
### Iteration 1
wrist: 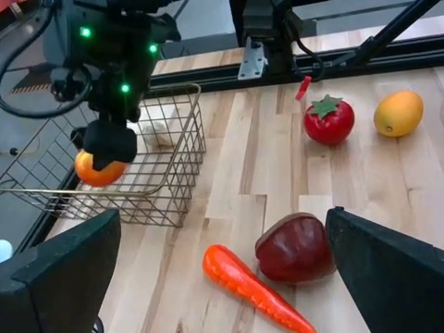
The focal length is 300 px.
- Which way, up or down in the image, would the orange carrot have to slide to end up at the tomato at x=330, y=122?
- Up.
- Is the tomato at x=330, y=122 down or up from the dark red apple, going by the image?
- Up.
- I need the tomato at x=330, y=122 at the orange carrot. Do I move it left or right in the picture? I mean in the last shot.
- Left.

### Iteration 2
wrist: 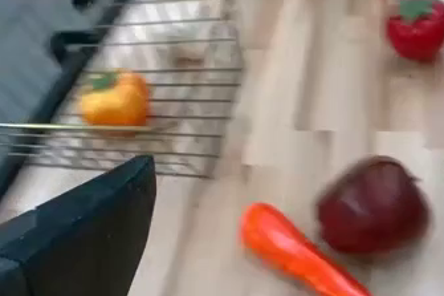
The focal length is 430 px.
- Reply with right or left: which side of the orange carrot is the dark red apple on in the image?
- Right.
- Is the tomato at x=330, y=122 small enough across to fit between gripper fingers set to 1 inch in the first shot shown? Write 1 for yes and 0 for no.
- 0
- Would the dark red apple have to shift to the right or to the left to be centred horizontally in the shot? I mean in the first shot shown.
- Left.
